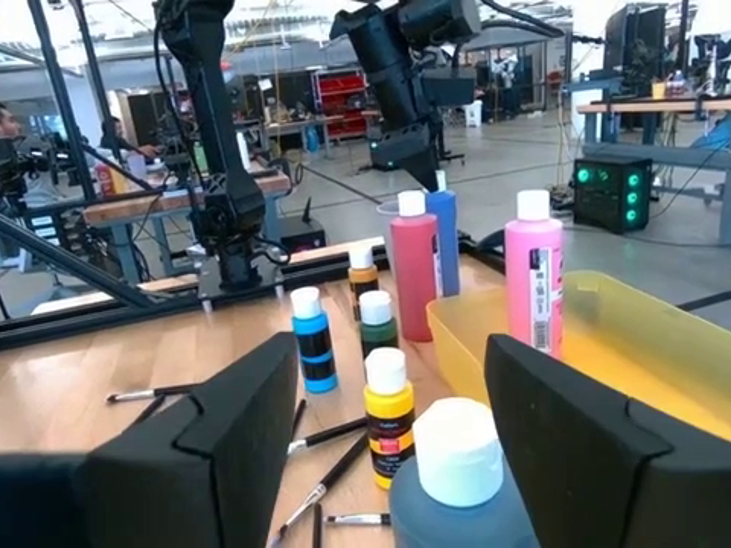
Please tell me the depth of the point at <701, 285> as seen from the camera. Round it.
2.5 m.

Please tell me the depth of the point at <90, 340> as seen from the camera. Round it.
0.7 m.

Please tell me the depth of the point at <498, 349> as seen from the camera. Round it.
0.1 m.

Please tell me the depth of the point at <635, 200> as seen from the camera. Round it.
3.4 m.

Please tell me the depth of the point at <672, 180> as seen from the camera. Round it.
3.8 m.

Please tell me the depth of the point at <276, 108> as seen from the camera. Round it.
4.9 m.

